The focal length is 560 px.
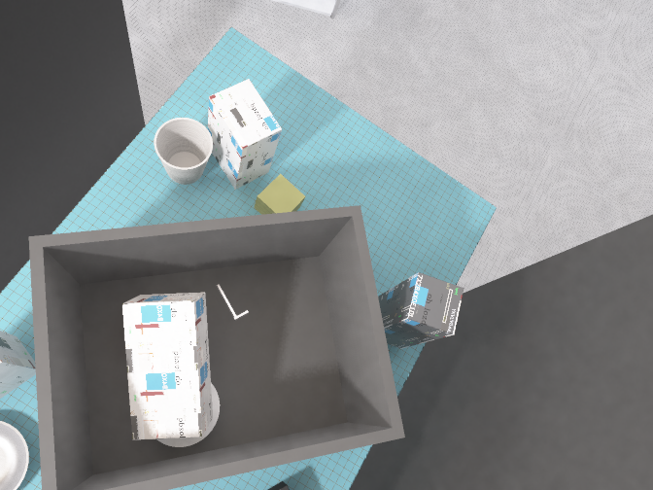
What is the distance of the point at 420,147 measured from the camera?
6.565 ft

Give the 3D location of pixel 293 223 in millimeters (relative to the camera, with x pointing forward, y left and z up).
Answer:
(731, 42, 28)

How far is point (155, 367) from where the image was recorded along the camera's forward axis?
712 mm

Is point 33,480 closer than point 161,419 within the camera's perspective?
No

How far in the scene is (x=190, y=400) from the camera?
0.715 meters

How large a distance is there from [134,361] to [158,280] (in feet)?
0.637

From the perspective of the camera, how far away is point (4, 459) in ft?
2.544

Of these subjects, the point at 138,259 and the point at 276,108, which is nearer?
the point at 138,259

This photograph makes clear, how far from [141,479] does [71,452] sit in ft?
0.361

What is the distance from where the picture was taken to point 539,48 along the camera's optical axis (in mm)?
2246

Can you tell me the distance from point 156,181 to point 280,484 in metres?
0.511

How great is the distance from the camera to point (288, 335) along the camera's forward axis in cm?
90.3

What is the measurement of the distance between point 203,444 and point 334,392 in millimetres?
212

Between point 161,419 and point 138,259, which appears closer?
point 161,419

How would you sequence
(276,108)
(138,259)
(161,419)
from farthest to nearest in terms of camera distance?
(276,108) → (138,259) → (161,419)

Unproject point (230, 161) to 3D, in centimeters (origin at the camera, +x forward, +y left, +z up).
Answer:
(88.6, 15.0, 13.0)

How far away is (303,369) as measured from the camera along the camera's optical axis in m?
0.894

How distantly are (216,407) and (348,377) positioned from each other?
0.198 m

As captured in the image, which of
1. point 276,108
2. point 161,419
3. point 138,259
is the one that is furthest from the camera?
point 276,108

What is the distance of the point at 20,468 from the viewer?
2.520ft

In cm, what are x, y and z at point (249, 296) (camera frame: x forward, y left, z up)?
(90.6, 12.4, -8.2)

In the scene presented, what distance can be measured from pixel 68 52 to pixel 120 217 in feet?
1.457

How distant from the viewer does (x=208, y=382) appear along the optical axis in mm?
763
